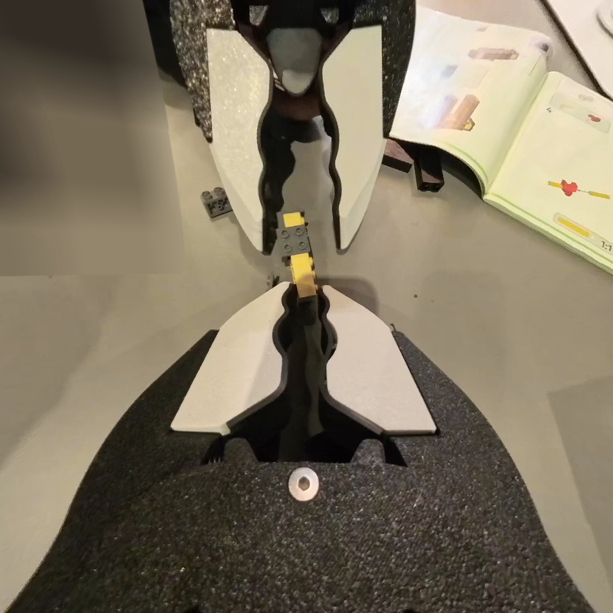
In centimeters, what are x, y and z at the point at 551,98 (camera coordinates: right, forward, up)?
(21.4, 22.5, 18.2)

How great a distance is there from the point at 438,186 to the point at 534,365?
131 mm

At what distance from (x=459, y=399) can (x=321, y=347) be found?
8.2 centimetres

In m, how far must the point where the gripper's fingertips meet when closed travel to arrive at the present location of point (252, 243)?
0.049

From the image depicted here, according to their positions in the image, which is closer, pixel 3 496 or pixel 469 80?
pixel 3 496

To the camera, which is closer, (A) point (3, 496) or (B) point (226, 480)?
(B) point (226, 480)

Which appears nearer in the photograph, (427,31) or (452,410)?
(452,410)

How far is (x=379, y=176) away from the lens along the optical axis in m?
0.186

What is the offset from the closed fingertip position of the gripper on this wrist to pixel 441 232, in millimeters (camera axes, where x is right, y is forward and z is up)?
(93, 34, 41)

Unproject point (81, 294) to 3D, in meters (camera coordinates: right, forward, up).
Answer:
(-0.124, 0.142, 0.007)

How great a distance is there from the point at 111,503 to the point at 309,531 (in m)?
0.039

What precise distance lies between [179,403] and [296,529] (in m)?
0.042

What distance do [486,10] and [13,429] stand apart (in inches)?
19.66

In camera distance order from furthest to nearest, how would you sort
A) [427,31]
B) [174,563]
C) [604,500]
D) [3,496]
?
[427,31], [604,500], [3,496], [174,563]

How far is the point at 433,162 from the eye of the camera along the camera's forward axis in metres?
0.185

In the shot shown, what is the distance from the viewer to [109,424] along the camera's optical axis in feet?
0.409

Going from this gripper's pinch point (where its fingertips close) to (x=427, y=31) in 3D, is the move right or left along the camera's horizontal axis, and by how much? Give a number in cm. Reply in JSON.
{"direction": "right", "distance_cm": 11.0}

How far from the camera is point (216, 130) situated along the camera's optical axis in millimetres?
119

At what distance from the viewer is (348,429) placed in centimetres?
6.9

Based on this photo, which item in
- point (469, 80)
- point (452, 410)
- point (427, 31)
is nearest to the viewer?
point (452, 410)

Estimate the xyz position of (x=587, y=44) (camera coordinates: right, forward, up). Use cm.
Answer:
(27.6, 25.2, 25.7)

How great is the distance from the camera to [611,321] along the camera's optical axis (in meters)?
0.169

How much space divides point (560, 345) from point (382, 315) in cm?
11.4

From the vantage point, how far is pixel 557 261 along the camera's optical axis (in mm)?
179

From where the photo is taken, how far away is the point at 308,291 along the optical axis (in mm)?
136

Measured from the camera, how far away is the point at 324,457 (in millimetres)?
130

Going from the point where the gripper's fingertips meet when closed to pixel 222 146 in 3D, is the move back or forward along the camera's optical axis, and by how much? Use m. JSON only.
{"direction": "back", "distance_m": 0.022}
